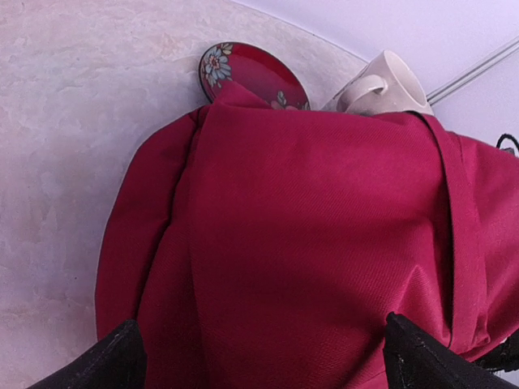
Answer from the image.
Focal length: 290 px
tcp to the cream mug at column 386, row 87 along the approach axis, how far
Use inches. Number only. 10.5
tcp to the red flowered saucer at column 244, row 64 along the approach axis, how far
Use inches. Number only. 13.1
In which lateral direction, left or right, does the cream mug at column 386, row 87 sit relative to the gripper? right
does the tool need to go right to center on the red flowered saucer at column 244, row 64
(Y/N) N
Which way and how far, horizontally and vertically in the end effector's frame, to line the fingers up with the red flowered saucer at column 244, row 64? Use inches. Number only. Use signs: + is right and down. (-0.8, -3.4)
